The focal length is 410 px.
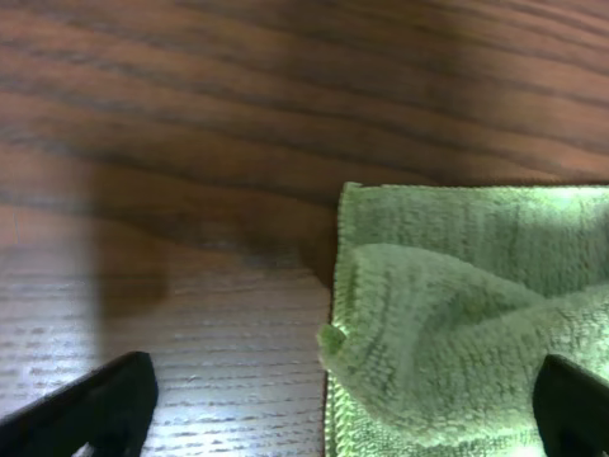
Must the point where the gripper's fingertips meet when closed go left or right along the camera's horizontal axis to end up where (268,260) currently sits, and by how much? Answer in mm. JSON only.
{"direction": "left", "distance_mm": 18}

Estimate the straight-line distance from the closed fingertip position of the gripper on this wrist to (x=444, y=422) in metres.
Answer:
0.04

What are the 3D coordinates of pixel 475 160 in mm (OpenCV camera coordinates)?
(60, -24, 140)

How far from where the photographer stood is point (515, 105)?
14.2cm

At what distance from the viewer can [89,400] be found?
76mm

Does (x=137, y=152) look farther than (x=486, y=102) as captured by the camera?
No

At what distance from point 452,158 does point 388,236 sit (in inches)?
1.40

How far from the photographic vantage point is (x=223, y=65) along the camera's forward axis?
121 millimetres

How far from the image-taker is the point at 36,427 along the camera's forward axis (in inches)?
2.56

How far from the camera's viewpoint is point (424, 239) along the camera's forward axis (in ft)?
0.45

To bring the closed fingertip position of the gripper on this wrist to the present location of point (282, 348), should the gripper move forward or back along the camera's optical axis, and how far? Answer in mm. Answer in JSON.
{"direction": "forward", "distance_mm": 37}

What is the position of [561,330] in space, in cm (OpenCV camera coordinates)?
(7.7, 3.1, 11.7)

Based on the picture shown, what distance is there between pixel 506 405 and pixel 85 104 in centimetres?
14.1

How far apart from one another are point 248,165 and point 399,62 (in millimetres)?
59

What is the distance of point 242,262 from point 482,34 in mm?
112

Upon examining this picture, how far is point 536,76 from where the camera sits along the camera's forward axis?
0.14m

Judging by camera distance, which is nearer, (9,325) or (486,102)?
(9,325)

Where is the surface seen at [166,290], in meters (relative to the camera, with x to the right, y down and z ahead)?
(-0.039, 0.018, 0.123)

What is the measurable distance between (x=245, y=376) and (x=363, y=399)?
4.2cm

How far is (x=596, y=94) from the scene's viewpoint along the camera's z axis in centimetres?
15.0

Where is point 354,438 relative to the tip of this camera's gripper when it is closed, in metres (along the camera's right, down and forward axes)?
(0.009, 0.036, 0.040)

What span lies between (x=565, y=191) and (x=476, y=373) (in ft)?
0.27

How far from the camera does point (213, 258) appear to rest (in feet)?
0.41

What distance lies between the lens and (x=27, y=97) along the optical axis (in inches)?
4.39

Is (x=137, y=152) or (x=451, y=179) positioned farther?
(x=451, y=179)
